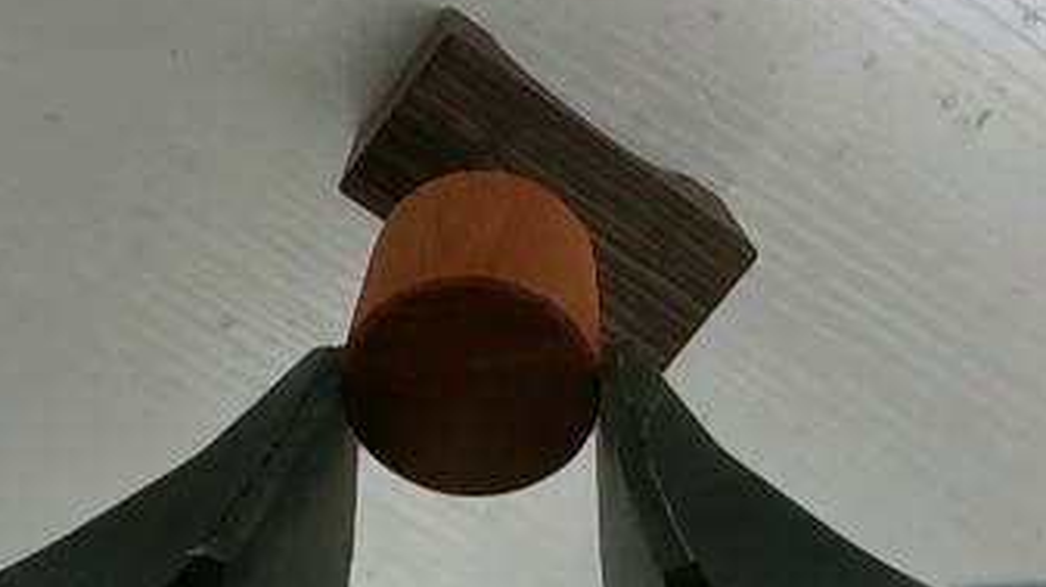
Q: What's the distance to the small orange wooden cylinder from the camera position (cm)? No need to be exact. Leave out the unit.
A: 13
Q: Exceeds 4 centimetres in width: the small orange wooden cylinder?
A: no
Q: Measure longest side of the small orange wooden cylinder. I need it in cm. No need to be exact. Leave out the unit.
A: 4
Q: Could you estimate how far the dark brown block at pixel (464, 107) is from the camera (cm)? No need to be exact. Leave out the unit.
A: 18
